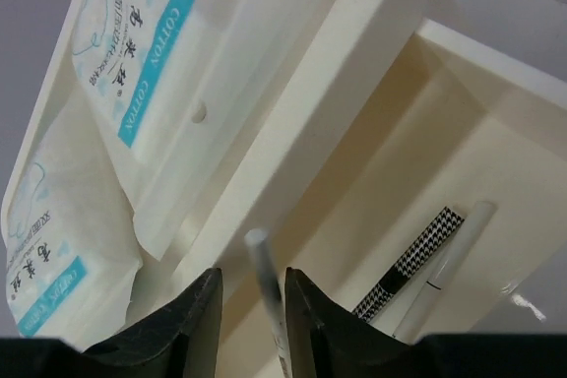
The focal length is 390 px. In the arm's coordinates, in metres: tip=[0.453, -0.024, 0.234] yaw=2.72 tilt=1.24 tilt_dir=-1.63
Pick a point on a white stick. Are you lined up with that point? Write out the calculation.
White stick: pixel (261, 249)
Spot straight below the gripper: (264, 278)
Error right in the picture ~ 0.009 m
Error up in the picture ~ 0.009 m
Picture right, in the arm's axes = (cos(yaw), sin(yaw)) = (cos(2.72), sin(2.72)) = (-0.912, 0.409)
Picture up, in the arm's axes = (-sin(yaw), cos(yaw)) = (-0.409, -0.912)
Move = error right * picture right + error up * picture up = 0.009 * (-0.912, 0.409) + 0.009 * (-0.409, -0.912) = (-0.012, -0.005) m
Goal = tip + move = (0.453, -0.024) + (-0.012, -0.005) = (0.441, -0.029) m
Distance to move = sqrt((-0.012)**2 + (-0.005)**2) = 0.013 m
Lined up (within 0.02 m)? 0.013 < 0.02, so yes
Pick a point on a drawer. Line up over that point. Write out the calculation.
Drawer: pixel (453, 116)
Spot straight below the gripper: (264, 278)
Error right in the picture ~ 0.057 m
Error up in the picture ~ 0.071 m
Picture right, in the arm's axes = (cos(yaw), sin(yaw)) = (cos(2.72), sin(2.72)) = (-0.912, 0.409)
Picture up, in the arm's axes = (-sin(yaw), cos(yaw)) = (-0.409, -0.912)
Move = error right * picture right + error up * picture up = 0.057 * (-0.912, 0.409) + 0.071 * (-0.409, -0.912) = (-0.081, -0.041) m
Goal = tip + move = (0.453, -0.024) + (-0.081, -0.041) = (0.372, -0.065) m
Distance to move = sqrt((-0.081)**2 + (-0.041)**2) = 0.091 m
Lined up to begin with (within 0.02 m)? 0.091 >= 0.02, so no
